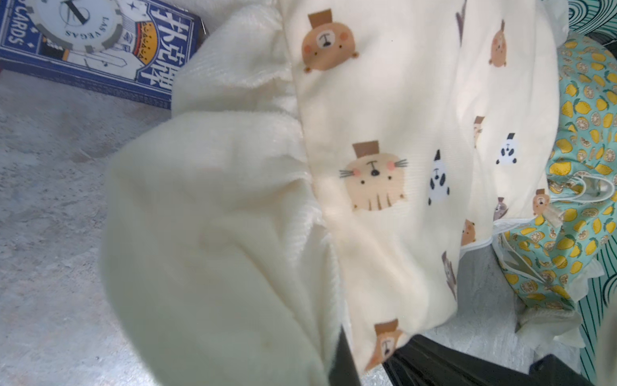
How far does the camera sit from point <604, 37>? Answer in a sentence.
Point <604, 37> sits about 0.545 m away.
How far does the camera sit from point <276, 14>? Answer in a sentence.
Point <276, 14> sits about 0.141 m away.
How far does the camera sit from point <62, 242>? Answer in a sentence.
Point <62, 242> sits about 0.157 m away.
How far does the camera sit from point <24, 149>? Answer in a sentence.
Point <24, 149> sits about 0.150 m away.
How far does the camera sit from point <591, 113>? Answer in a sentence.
Point <591, 113> sits about 0.386 m away.
